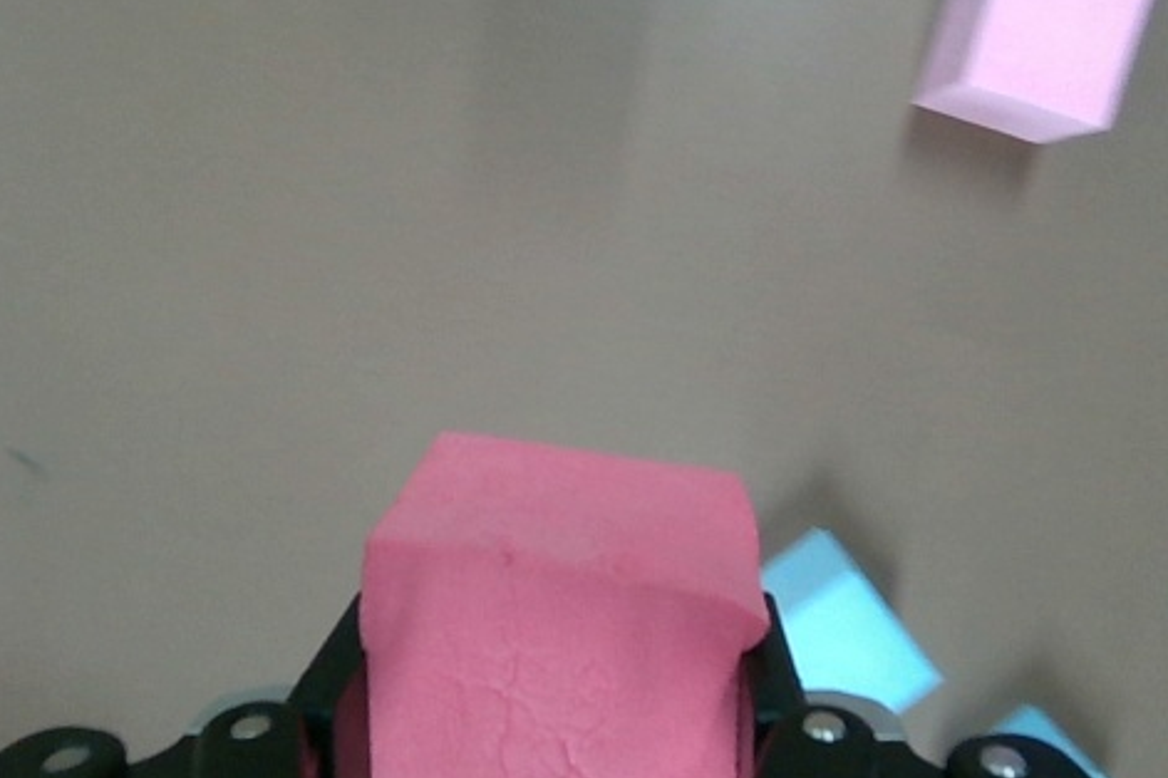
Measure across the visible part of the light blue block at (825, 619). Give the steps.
Physical span ≈ 8.2 cm
Endpoints: (776, 556), (898, 713)
Span in pixels = √((898 − 776)² + (713 − 556)²) = 199 px
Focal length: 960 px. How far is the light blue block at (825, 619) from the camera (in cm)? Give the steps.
Depth = focal length × physical span ÷ span in pixels = 960 × 8.2 ÷ 199 = 39.6 cm
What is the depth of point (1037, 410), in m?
0.443
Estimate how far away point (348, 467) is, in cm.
43.9
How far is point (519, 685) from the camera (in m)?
0.138
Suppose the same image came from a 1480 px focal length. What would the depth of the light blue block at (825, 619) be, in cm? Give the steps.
Depth = focal length × physical span ÷ span in pixels = 1480 × 8.2 ÷ 199 = 61.0 cm
